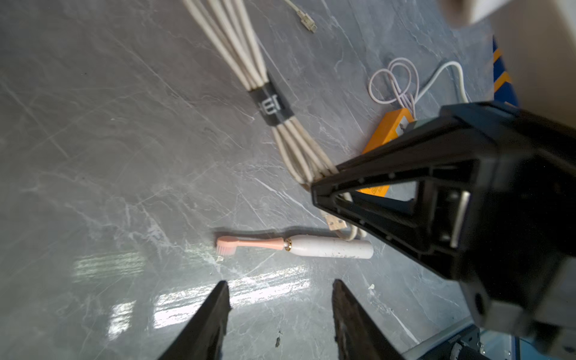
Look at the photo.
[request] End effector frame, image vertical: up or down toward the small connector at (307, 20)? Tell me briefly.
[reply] I'd say up.
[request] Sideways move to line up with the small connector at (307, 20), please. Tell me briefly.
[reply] About 35 mm to the right, I think.
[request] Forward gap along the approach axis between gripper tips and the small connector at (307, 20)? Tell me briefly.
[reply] It's 273 mm.
